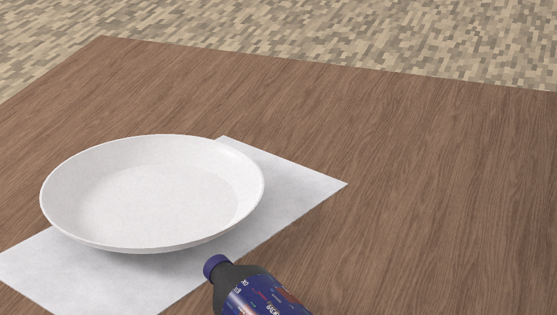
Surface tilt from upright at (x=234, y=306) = 35 deg
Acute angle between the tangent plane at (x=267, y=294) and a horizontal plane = 4 deg
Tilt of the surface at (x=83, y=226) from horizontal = 0 deg
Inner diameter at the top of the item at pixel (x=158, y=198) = 25.8 centimetres
